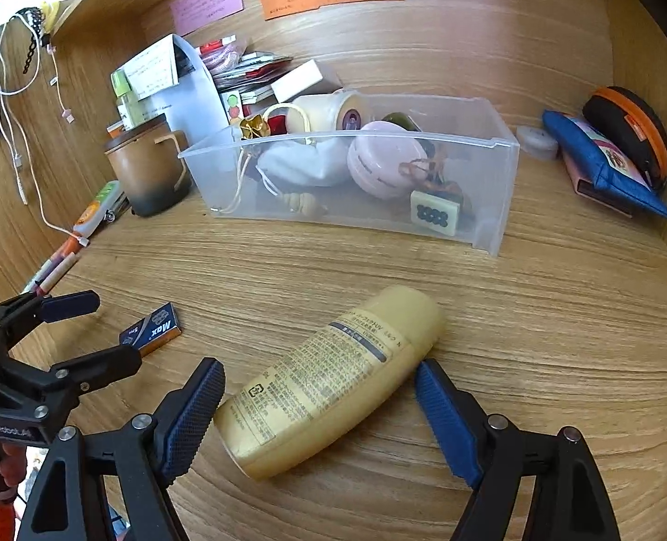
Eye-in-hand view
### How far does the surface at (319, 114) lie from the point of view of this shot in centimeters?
About 22.6 cm

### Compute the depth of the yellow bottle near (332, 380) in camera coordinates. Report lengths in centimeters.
About 9.7 cm

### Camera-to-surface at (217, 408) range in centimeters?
About 9.7 cm

